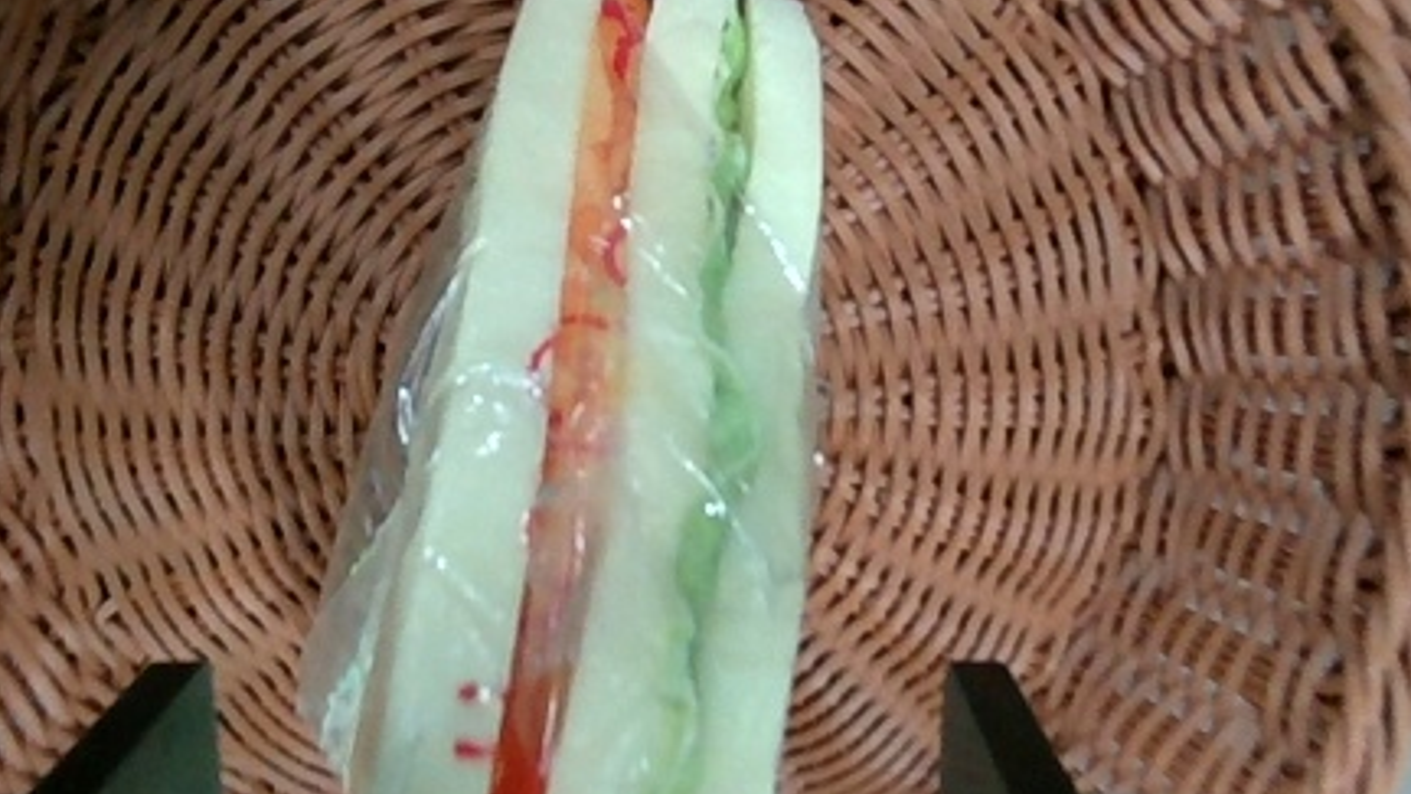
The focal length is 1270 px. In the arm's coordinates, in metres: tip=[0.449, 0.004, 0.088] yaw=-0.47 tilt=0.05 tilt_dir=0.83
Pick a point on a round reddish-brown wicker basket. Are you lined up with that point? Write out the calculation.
Round reddish-brown wicker basket: at (40, 158)
Where the gripper would land: (608, 710)
Error right in the image ≈ -0.106 m
Error up in the image ≈ 0.071 m
Image right, in the arm's axes = (cos(yaw), sin(yaw)) = (cos(-0.47), sin(-0.47)) = (0.892, -0.453)
Image up, in the arm's axes = (-sin(yaw), cos(yaw)) = (0.453, 0.892)
Move = error right × image right + error up × image up = -0.106 × (0.892, -0.453) + 0.071 × (0.453, 0.892) = (-0.062, 0.111) m
Target = tip + move = (0.449, 0.004) + (-0.062, 0.111) = (0.387, 0.115) m
Distance to move = √((-0.062)² + 0.111²) = 0.127 m
Lined up (within 0.02 m)? 0.127 ≥ 0.02, so no
